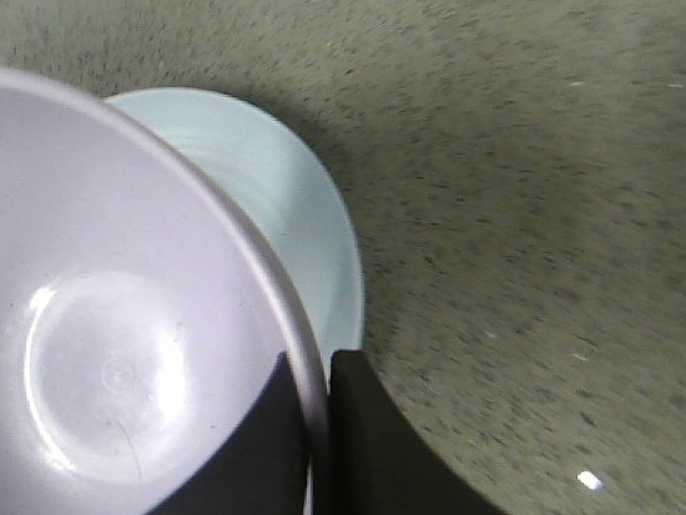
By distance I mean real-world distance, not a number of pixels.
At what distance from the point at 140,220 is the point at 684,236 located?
0.709 feet

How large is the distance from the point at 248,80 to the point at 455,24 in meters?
0.110

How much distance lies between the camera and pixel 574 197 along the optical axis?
0.269 metres

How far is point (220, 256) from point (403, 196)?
0.532 feet

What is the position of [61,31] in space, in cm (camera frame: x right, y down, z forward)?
(-17.2, -13.9, 37.1)

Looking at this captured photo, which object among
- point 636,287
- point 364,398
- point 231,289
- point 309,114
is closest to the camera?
point 364,398

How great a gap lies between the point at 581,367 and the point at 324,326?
4.09 inches

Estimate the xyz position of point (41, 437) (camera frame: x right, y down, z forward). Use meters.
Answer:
(-0.077, 0.046, 0.157)

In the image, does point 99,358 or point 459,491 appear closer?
point 459,491

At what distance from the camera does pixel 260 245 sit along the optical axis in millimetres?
114

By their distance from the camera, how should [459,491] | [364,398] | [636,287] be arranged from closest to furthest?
[459,491]
[364,398]
[636,287]

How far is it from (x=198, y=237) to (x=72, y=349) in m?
0.049

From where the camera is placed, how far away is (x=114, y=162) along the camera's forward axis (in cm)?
13.4

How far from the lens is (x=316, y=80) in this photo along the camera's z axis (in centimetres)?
31.6

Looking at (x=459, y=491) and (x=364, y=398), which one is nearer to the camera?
(x=459, y=491)

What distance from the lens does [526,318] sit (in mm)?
259

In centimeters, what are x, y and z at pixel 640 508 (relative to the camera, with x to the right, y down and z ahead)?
(10.7, 9.1, 23.0)

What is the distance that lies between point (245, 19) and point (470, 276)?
192mm

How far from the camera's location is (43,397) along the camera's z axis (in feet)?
0.518

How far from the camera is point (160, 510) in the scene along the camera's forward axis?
0.219 ft

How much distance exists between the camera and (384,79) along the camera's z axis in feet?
1.009

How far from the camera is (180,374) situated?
0.151 meters

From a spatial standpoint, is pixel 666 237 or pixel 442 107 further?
pixel 442 107
